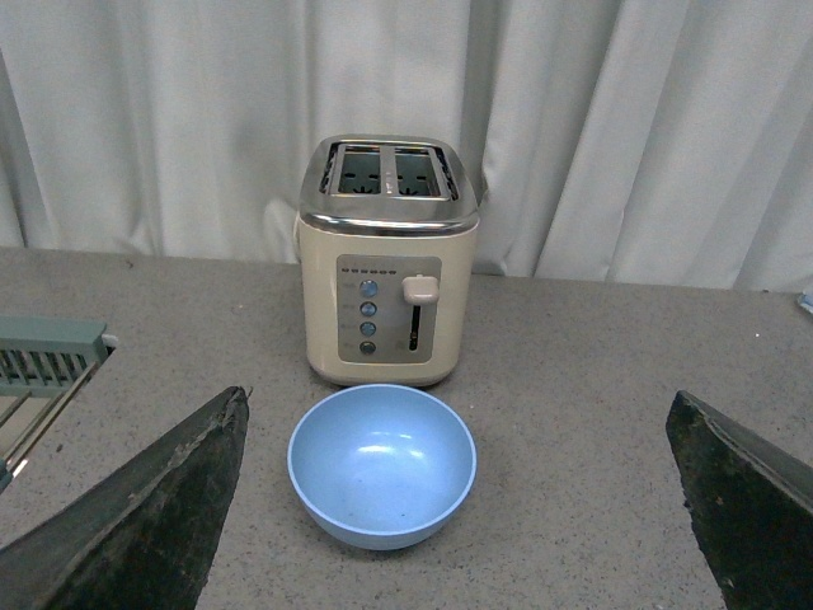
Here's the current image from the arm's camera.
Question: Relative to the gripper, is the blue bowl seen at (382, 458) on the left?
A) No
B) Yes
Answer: B)

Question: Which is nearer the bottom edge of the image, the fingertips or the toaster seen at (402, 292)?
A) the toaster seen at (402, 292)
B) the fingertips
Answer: B)

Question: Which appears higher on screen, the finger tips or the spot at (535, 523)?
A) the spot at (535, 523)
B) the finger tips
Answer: B)

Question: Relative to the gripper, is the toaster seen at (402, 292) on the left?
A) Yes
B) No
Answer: A)

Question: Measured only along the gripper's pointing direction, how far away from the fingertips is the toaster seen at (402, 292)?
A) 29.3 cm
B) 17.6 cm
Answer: A)

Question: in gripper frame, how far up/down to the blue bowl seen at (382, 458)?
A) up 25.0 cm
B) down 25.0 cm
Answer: B)

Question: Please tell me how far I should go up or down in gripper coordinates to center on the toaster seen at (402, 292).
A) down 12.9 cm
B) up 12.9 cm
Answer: A)

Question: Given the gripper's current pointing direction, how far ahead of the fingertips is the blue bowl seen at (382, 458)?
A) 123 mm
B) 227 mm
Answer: B)

